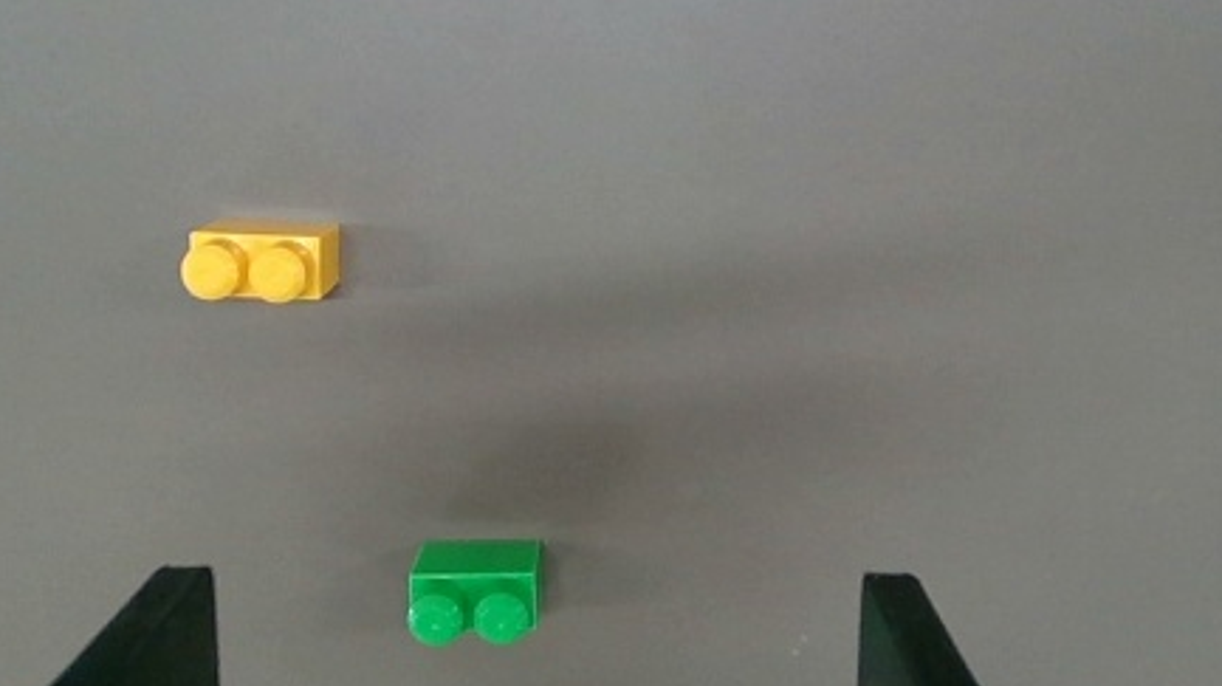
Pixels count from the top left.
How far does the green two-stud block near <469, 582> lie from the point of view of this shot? About 53.6 centimetres.
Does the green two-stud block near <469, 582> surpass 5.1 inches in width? Nope.
